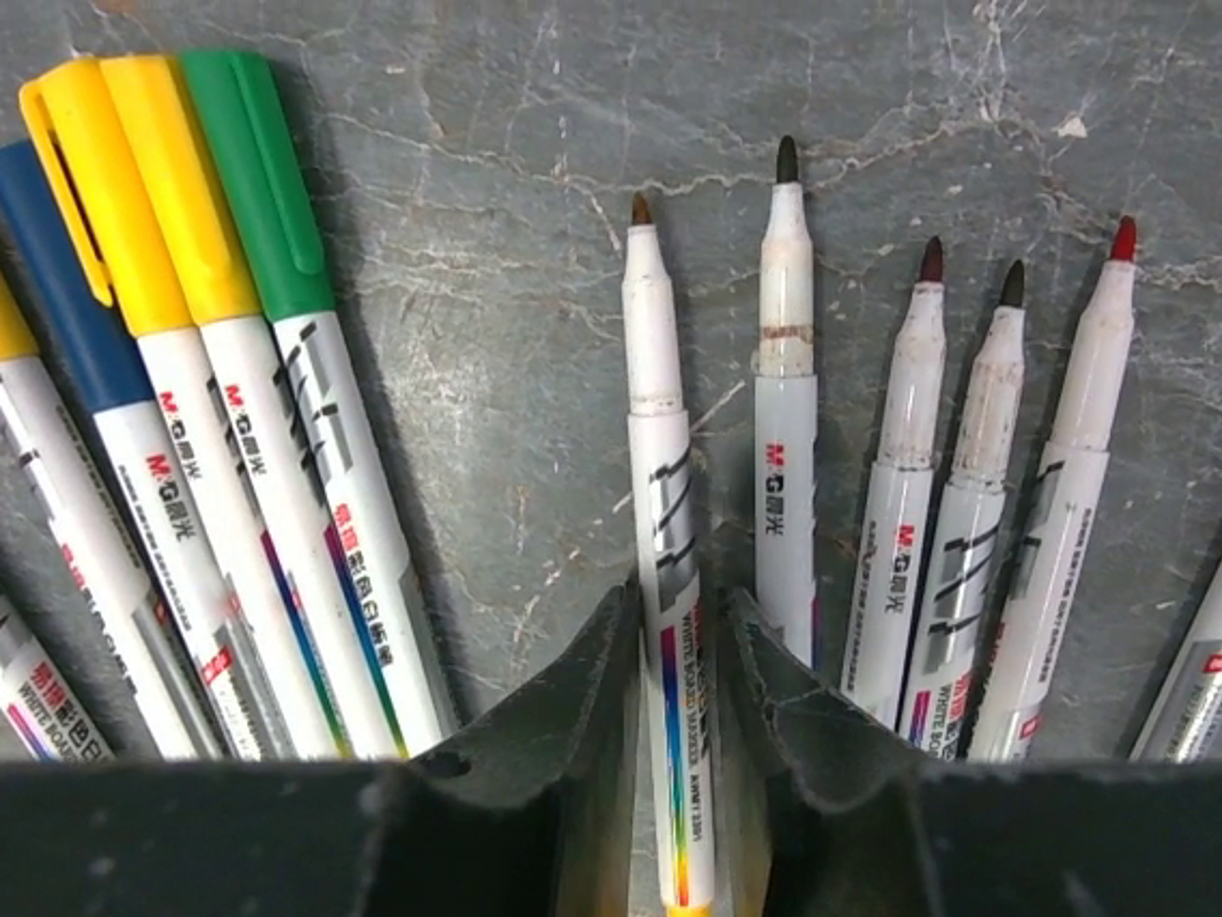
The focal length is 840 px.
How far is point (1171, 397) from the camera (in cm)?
13.8
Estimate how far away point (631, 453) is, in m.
0.139
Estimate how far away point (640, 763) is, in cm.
15.8
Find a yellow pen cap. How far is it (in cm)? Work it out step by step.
Position in the image: (145, 85)
Endpoints: (150, 197), (216, 173)
Size in pixels = sqrt((216 - 150)**2 + (197 - 173)**2) = 70 px
True size ~ 1.1 cm
Depth = focal length * true size / size in pixels = 840 * 1.1 / 70 = 13.2 cm
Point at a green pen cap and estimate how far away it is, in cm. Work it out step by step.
Position in the image: (231, 80)
Endpoints: (226, 190), (296, 169)
Size in pixels = sqrt((296 - 226)**2 + (190 - 169)**2) = 73 px
True size ~ 1.1 cm
Depth = focal length * true size / size in pixels = 840 * 1.1 / 73 = 12.7 cm
